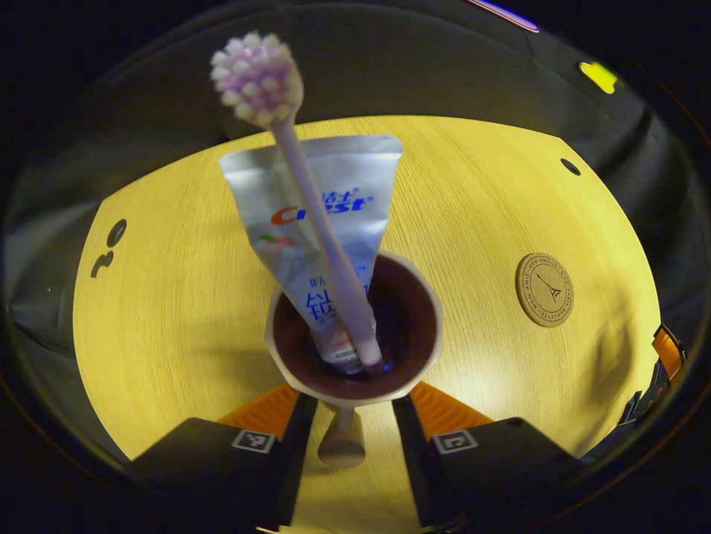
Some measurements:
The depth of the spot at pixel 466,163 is 26.8 cm.
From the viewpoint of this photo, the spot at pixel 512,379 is 16.3 cm away.
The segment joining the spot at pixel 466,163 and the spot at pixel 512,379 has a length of 29.8 cm.
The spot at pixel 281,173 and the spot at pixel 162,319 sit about 23.2 cm from each other.
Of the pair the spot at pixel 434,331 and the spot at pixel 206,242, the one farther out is the spot at pixel 206,242.
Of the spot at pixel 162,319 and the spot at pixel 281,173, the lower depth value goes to the spot at pixel 281,173.
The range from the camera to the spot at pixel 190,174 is 26.5 cm.
